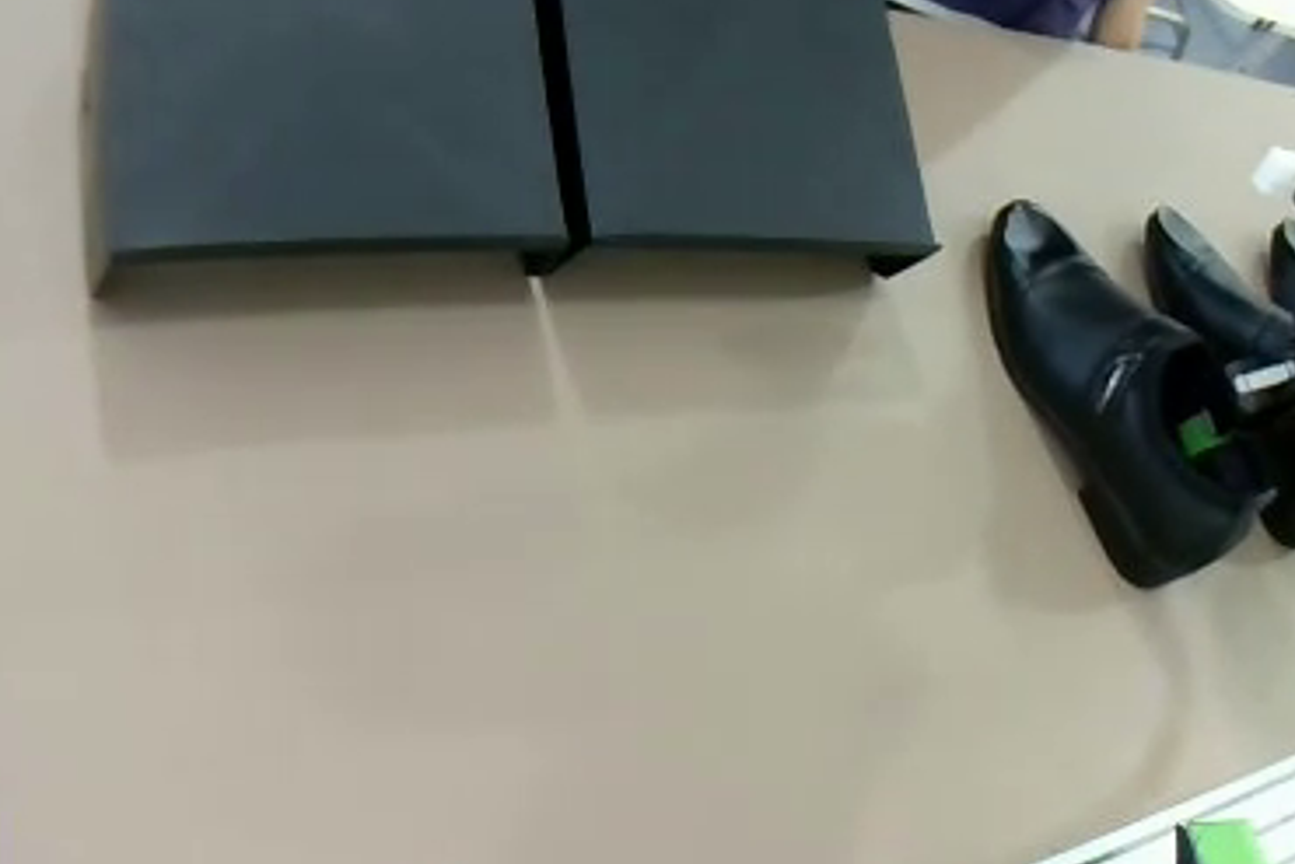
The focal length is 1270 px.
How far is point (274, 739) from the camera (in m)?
0.481
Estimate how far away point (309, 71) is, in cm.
52.3
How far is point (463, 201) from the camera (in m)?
0.555
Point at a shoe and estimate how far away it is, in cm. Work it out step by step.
Pixel: (1121, 383)
Endpoints: (1045, 419), (1196, 337)
Span in the image = √((1196 - 1045)² + (419 - 337)²) = 172 px
Physical span ≈ 10.5 cm
Distance from the camera = focal length × physical span / span in the image = 1270 × 10.5 / 172 = 77.5 cm
